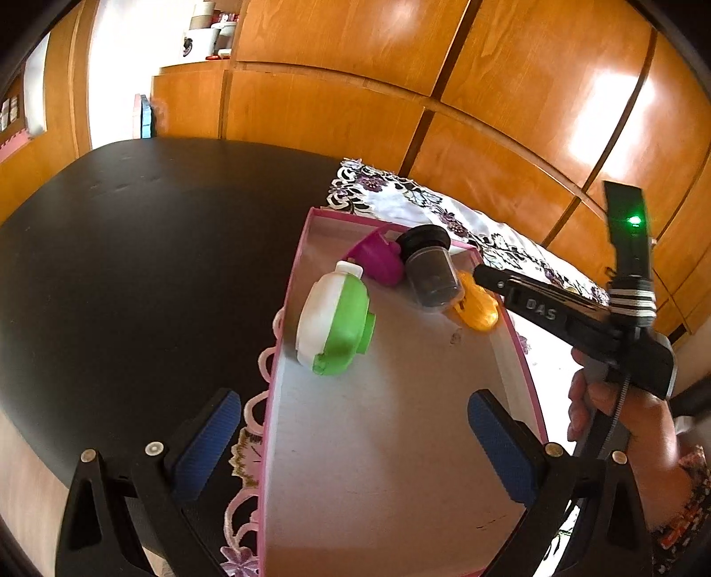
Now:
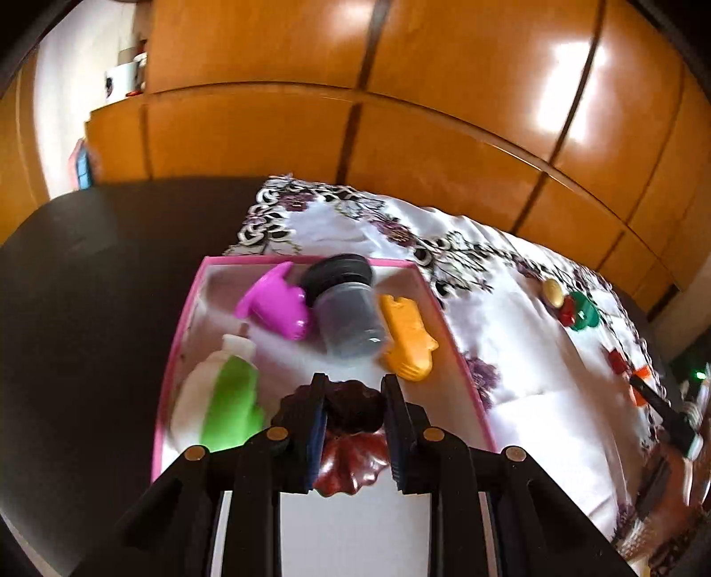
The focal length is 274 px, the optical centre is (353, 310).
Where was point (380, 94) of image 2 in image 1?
[450, 106]
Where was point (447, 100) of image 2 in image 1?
[505, 122]
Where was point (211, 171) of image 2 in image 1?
[286, 143]
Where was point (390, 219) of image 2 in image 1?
[447, 213]
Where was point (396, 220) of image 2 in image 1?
[452, 215]
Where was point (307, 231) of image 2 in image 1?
[384, 209]
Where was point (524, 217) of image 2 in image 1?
[554, 234]
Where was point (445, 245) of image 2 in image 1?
[490, 242]
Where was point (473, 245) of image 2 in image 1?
[512, 248]
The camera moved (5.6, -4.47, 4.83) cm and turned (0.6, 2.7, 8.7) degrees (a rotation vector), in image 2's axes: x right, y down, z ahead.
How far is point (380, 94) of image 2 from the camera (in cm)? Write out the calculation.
In image 1: (450, 106)
Lens distortion: too large to triangulate
Estimated depth ~ 32.1 cm
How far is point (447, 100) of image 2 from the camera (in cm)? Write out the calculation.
In image 1: (505, 122)
Lens distortion: too large to triangulate
Estimated depth ~ 32.0 cm
